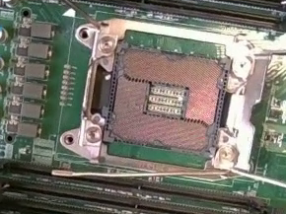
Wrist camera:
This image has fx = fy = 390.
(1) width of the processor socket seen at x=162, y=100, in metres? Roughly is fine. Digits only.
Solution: 0.06
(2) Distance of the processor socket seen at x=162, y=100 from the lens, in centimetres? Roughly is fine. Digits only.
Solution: 20
